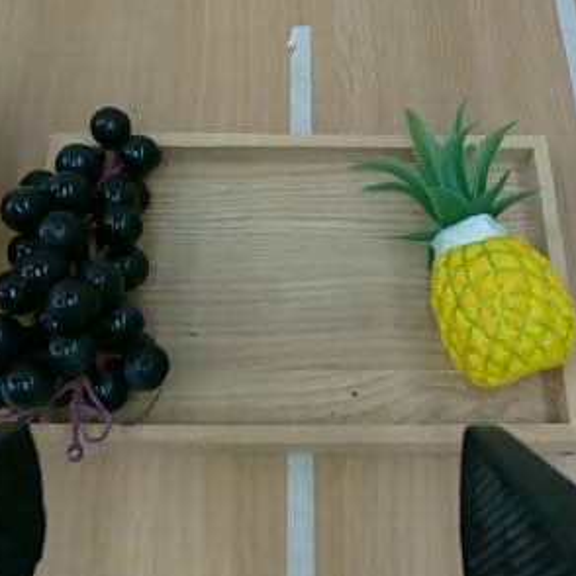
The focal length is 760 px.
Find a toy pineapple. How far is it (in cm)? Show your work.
Location: (508, 314)
Endpoints: (428, 127), (518, 378)
Size in pixels = √((518 - 428)² + (378 - 127)²) = 267 px
Physical size ≈ 12.1 cm
Distance from the camera = focal length · physical size / size in pixels = 760 · 12.1 / 267 = 34.4 cm
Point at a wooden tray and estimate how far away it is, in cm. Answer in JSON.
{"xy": [285, 302], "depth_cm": 37.5}
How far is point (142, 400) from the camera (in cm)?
35.4
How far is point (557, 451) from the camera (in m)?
0.350
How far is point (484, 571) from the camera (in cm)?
10.1
